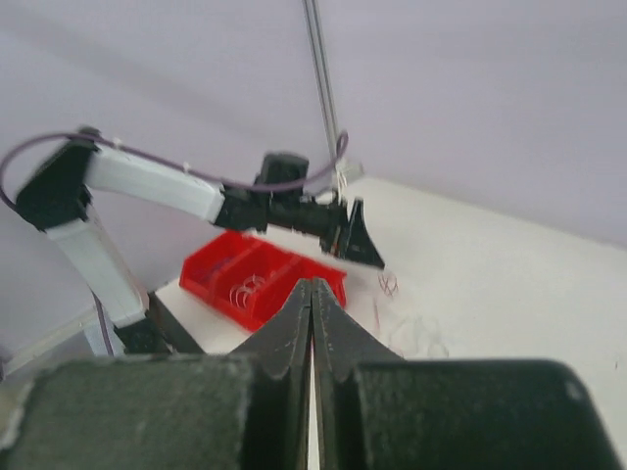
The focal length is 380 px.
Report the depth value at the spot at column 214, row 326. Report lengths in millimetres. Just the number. 780
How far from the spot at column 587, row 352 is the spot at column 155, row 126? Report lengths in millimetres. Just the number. 937
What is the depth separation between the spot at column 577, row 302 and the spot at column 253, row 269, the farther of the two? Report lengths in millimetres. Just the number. 194
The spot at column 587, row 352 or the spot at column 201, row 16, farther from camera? spot at column 201, row 16
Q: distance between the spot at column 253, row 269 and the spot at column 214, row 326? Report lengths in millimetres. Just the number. 148
